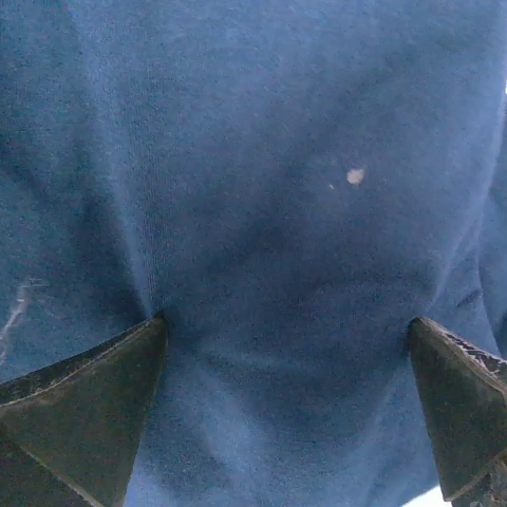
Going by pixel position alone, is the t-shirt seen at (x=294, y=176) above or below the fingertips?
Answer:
Above.
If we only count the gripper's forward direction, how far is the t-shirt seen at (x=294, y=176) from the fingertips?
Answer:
2.4 cm.
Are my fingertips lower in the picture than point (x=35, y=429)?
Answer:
No.
